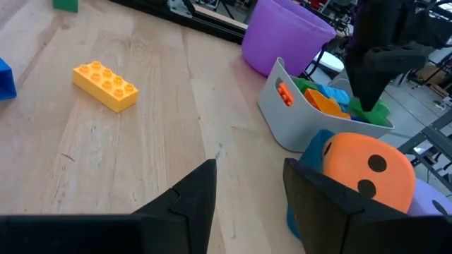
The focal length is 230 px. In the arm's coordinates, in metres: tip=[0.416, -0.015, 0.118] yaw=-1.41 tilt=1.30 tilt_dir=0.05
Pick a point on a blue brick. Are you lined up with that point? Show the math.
Blue brick: at (8, 94)
Spot straight below the gripper: below the image
Gap right in the image ≈ -0.190 m
Gap up in the image ≈ 0.110 m
Image right, in the arm's axes = (cos(yaw), sin(yaw)) = (cos(-1.41), sin(-1.41)) = (0.160, -0.987)
Image up, in the arm's axes = (-sin(yaw), cos(yaw)) = (0.987, 0.160)
Move = gap right × image right + gap up × image up = -0.190 × (0.160, -0.987) + 0.110 × (0.987, 0.160) = (0.078, 0.205) m
Goal = tip + move = (0.416, -0.015) + (0.078, 0.205) = (0.494, 0.190) m
Distance to move = √(0.078² + 0.205²) = 0.219 m
Lined up (within 0.02 m)? 0.219 ≥ 0.02, so no
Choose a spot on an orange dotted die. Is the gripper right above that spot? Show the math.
Orange dotted die: at (364, 163)
Spot straight below the gripper: below the image
Gap right in the image ≈ 0.141 m
Gap up in the image ≈ 0.077 m
Image right, in the arm's axes = (cos(yaw), sin(yaw)) = (cos(-1.41), sin(-1.41)) = (0.160, -0.987)
Image up, in the arm's axes = (-sin(yaw), cos(yaw)) = (0.987, 0.160)
Move = gap right × image right + gap up × image up = 0.141 × (0.160, -0.987) + 0.077 × (0.987, 0.160) = (0.099, -0.127) m
Goal = tip + move = (0.416, -0.015) + (0.099, -0.127) = (0.515, -0.142) m
Distance to move = √(0.099² + (-0.127)²) = 0.161 m
Lined up (within 0.02 m)? 0.161 ≥ 0.02, so no
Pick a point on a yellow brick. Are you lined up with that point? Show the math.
Yellow brick: at (94, 77)
Spot straight below the gripper: below the image
Gap right in the image ≈ -0.133 m
Gap up in the image ≈ 0.151 m
Image right, in the arm's axes = (cos(yaw), sin(yaw)) = (cos(-1.41), sin(-1.41)) = (0.160, -0.987)
Image up, in the arm's axes = (-sin(yaw), cos(yaw)) = (0.987, 0.160)
Move = gap right × image right + gap up × image up = -0.133 × (0.160, -0.987) + 0.151 × (0.987, 0.160) = (0.128, 0.155) m
Goal = tip + move = (0.416, -0.015) + (0.128, 0.155) = (0.544, 0.140) m
Distance to move = √(0.128² + 0.155²) = 0.201 m
Lined up (within 0.02 m)? 0.201 ≥ 0.02, so no
